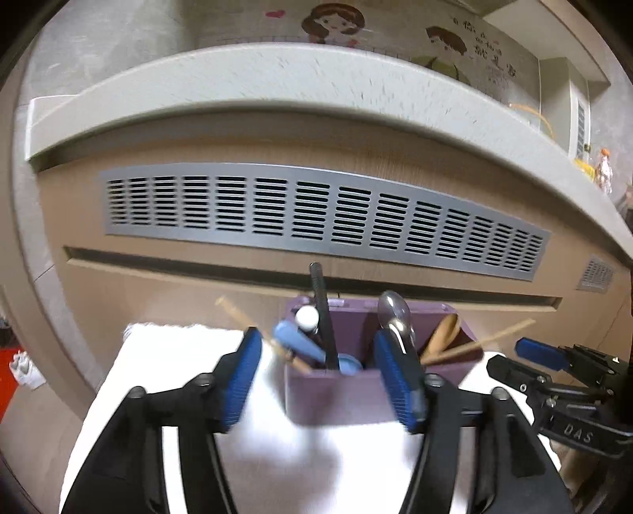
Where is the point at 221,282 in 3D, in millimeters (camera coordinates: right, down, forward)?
(-106, 17, 254)

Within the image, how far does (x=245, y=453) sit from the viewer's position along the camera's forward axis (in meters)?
0.168

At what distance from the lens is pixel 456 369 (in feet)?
0.555

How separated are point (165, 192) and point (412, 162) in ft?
0.774

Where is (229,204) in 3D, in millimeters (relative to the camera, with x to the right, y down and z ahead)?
(-81, -58, 208)

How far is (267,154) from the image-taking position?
18.9cm

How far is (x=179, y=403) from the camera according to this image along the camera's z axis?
2.48 inches

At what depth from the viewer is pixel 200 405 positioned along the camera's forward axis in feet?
0.207

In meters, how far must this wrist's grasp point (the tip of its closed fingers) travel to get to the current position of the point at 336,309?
0.095

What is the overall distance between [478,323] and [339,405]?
0.234 m

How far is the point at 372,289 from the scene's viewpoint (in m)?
0.255

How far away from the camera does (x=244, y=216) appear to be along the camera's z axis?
21.4cm

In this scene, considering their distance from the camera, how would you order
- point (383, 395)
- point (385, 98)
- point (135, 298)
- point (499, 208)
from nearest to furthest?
point (385, 98) < point (383, 395) < point (499, 208) < point (135, 298)

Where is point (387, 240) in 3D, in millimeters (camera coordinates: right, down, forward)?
(67, -25, 226)

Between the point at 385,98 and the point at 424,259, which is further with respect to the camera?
the point at 424,259

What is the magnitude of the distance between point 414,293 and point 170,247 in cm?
27.5

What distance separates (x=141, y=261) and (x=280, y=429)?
0.821 feet

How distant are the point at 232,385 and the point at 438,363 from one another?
0.212 metres

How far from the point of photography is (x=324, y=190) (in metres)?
0.204

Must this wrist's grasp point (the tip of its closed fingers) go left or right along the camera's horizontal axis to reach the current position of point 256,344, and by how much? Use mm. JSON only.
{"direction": "left", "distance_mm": 29}

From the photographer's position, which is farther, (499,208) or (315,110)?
(499,208)

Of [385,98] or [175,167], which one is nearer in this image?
[385,98]

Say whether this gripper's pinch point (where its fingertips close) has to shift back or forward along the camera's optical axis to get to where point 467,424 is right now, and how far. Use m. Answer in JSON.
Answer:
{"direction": "back", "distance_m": 0.068}

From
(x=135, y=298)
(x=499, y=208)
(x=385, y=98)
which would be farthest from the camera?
(x=135, y=298)

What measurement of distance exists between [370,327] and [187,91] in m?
0.273

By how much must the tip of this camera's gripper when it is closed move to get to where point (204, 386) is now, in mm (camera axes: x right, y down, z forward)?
(-40, 7, -58)

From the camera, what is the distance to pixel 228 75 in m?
0.134
